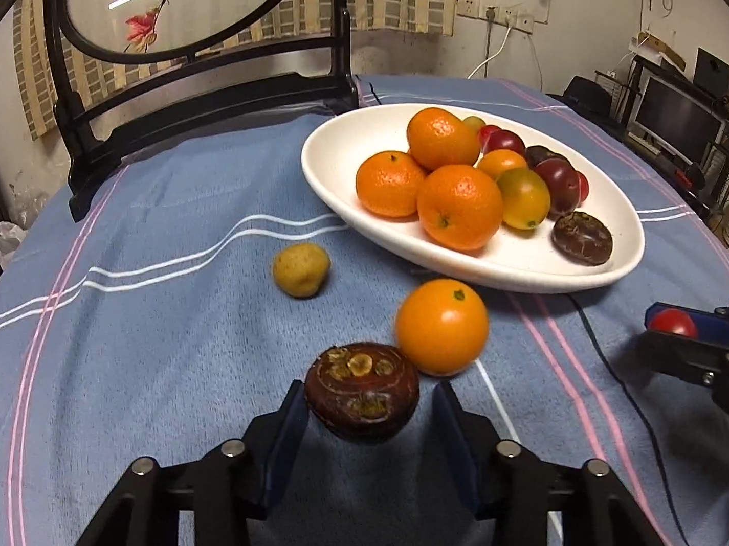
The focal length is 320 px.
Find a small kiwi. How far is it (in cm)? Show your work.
Position in the image: (302, 270)
Edge pixels: (292, 297), (307, 241)
Size in pixels = √((307 − 292)² + (297 − 241)²) = 58 px
Physical size ≈ 2.7 cm
Distance = focal length × physical size ÷ size in pixels = 320 × 2.7 ÷ 58 = 14.9 cm
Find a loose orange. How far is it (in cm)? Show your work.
Position in the image: (442, 326)
Edge pixels: (409, 360), (476, 293)
Size in pixels = √((476 − 409)² + (360 − 293)²) = 95 px
Physical size ≈ 3.5 cm
Distance = focal length × physical size ÷ size in pixels = 320 × 3.5 ÷ 95 = 11.8 cm
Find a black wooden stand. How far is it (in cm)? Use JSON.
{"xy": [206, 103], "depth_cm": 26.5}
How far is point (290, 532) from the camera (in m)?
0.089
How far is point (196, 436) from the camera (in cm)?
10.8
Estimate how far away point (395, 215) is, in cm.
17.5
